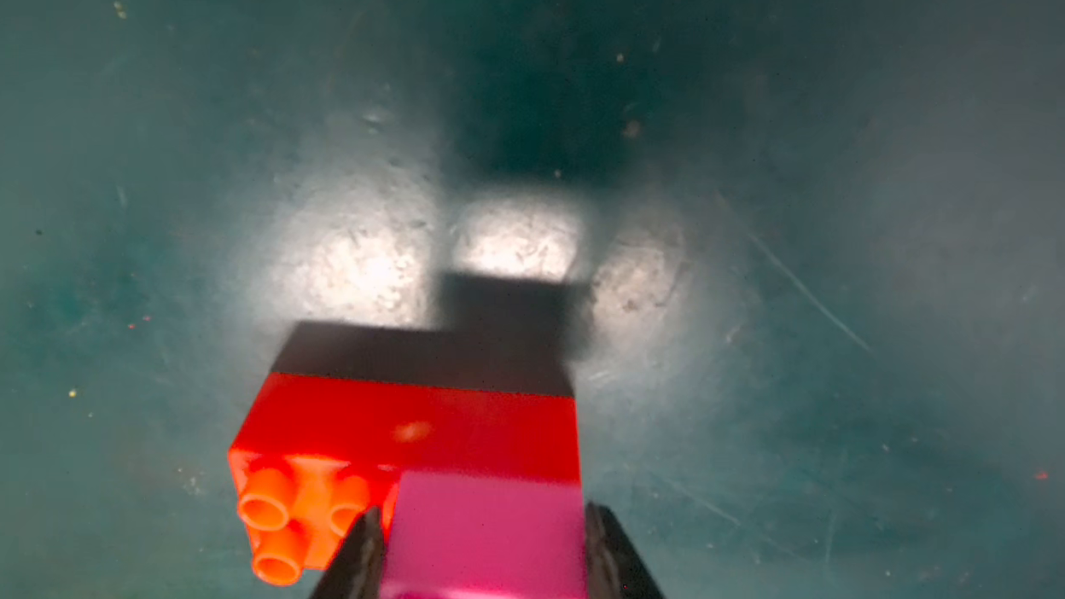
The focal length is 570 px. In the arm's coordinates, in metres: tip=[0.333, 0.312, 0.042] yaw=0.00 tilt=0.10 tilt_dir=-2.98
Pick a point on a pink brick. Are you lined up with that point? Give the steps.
Pink brick: pixel (483, 568)
Going straight down, the gripper lands at: (466, 548)
Gap right in the picture ~ 0.003 m
Gap up in the picture ~ 0.007 m (measured parallel to the ground, though from here the point appears below the landing spot)
Picture right, in the arm's axes = (cos(yaw), sin(yaw)) = (cos(0.00), sin(0.00)) = (1.000, 0.000)
Picture up, in the arm's axes = (-sin(yaw), cos(yaw)) = (0.000, 1.000)
Move = gap right * picture right + gap up * picture up = 0.003 * (1.000, 0.000) + 0.007 * (0.000, 1.000) = (0.003, 0.007) m
New position = tip + move = (0.333, 0.312) + (0.003, 0.007) = (0.336, 0.319) m
Distance to move = sqrt(0.003**2 + 0.007**2) = 0.008 m
Lined up (within 0.02 m)? 0.008 < 0.02, so yes
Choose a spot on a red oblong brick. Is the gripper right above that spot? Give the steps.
Red oblong brick: pixel (399, 425)
Going straight down, the gripper lands at: (466, 548)
Gap right in the picture ~ -0.015 m
Gap up in the picture ~ 0.005 m
Picture right, in the arm's axes = (cos(yaw), sin(yaw)) = (cos(0.00), sin(0.00)) = (1.000, 0.000)
Picture up, in the arm's axes = (-sin(yaw), cos(yaw)) = (0.000, 1.000)
Move = gap right * picture right + gap up * picture up = -0.015 * (1.000, 0.000) + 0.005 * (0.000, 1.000) = (-0.015, 0.005) m
New position = tip + move = (0.333, 0.312) + (-0.015, 0.005) = (0.318, 0.317) m
Distance to move = sqrt((-0.015)**2 + 0.005**2) = 0.016 m
Lined up (within 0.02 m)? 0.016 < 0.02, so yes
